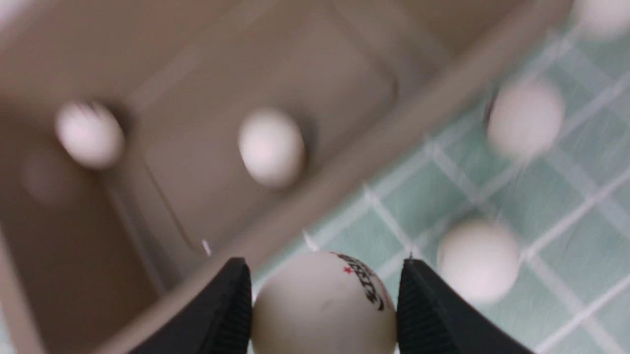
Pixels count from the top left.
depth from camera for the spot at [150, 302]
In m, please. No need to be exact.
0.28 metres.
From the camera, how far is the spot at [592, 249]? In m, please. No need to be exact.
0.24 metres.
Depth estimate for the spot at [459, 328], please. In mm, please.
83 millimetres.
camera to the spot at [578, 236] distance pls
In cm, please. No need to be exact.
24 centimetres.
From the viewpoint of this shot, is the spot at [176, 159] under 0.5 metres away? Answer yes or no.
Yes.
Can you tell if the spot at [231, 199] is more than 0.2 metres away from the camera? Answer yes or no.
Yes.
